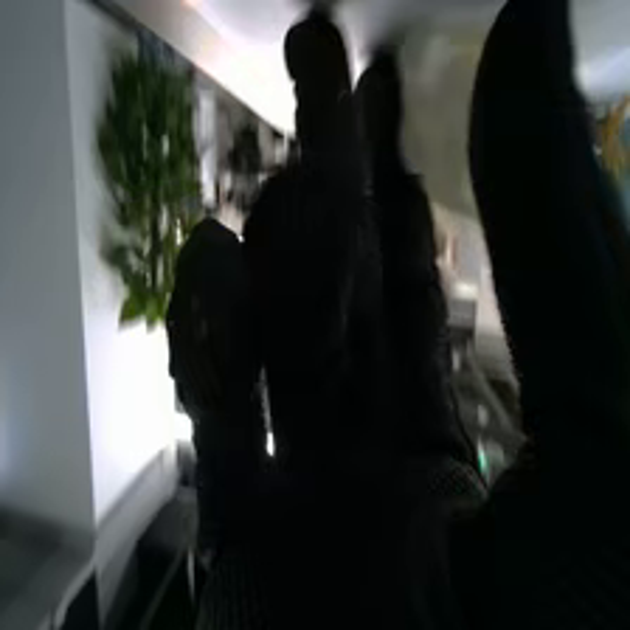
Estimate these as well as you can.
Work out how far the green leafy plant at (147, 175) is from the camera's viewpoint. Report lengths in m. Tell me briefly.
About 2.16 m.
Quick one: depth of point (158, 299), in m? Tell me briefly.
Roughly 2.37 m.
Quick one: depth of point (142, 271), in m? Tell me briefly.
Its depth is about 2.31 m.
